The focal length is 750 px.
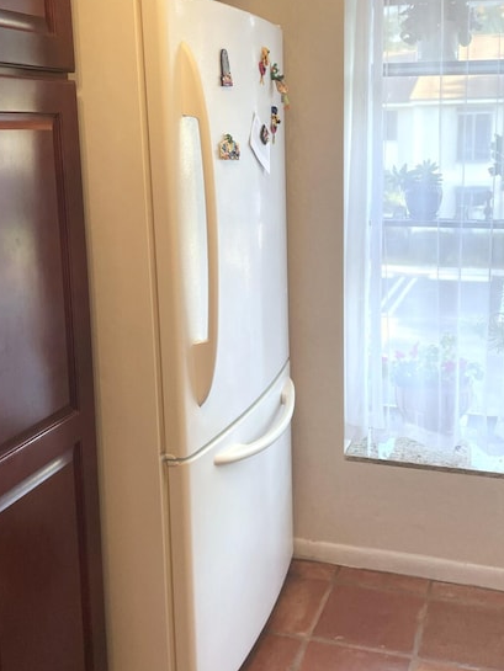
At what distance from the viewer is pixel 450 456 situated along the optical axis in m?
2.41

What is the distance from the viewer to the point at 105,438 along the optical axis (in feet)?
5.68

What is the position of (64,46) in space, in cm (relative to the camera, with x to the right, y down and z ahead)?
(-37, -57, 147)

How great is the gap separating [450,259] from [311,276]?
0.43 m

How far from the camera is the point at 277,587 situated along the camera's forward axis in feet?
7.61

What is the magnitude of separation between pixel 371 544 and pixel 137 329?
1.30 metres

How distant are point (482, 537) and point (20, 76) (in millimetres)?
1892

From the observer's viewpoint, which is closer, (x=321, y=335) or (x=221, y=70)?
(x=221, y=70)

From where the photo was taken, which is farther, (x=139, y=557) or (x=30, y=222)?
(x=139, y=557)

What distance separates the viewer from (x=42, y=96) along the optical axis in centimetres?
142

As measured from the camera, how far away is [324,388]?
2.41 meters

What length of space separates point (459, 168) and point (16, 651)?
1.61m

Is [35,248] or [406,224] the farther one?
[406,224]

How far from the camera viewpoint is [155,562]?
176 centimetres

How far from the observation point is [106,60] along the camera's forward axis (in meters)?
1.50

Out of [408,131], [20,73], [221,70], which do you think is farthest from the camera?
[408,131]

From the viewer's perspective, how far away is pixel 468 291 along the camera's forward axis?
7.15 ft

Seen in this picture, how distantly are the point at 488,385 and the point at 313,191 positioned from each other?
30.8 inches

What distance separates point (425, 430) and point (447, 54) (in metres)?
1.12

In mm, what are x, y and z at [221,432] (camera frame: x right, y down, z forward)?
(-71, 227, 1810)

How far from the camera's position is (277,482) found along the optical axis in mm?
2249

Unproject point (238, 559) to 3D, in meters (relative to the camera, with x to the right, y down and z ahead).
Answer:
(-0.03, 0.57, 1.98)

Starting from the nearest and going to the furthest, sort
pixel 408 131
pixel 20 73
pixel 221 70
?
1. pixel 20 73
2. pixel 221 70
3. pixel 408 131
